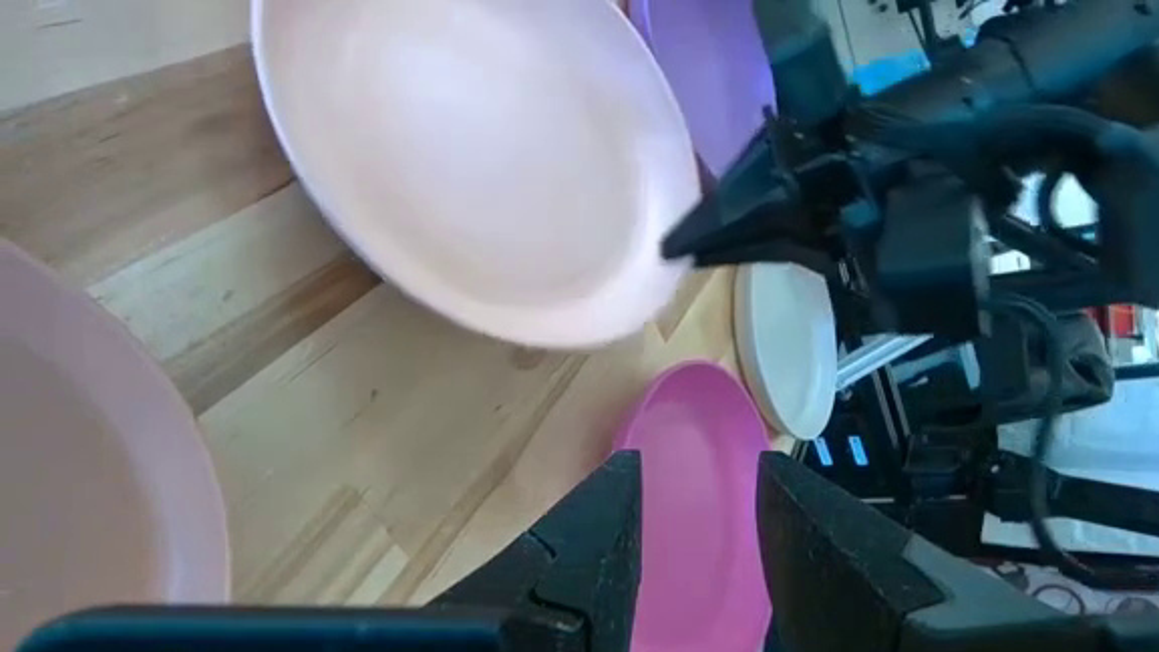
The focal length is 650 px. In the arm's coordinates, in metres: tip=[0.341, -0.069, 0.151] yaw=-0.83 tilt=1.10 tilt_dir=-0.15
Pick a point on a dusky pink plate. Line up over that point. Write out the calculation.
Dusky pink plate: pixel (695, 429)
Going straight down, the gripper lands at: (231, 502)
Offset right in the picture ≈ 0.275 m
Offset up in the picture ≈ 0.058 m
Picture right, in the arm's axes = (cos(yaw), sin(yaw)) = (cos(-0.83), sin(-0.83)) = (0.675, -0.738)
Picture up, in the arm's axes = (-sin(yaw), cos(yaw)) = (0.738, 0.675)
Move = offset right × picture right + offset up × picture up = 0.275 × (0.675, -0.738) + 0.058 × (0.738, 0.675) = (0.228, -0.164) m
Target = tip + move = (0.341, -0.069) + (0.228, -0.164) = (0.569, -0.233) m
Distance to move = √(0.228² + (-0.164)²) = 0.281 m
Lined up before moving (within 0.02 m)? 0.281 ≥ 0.02, so no
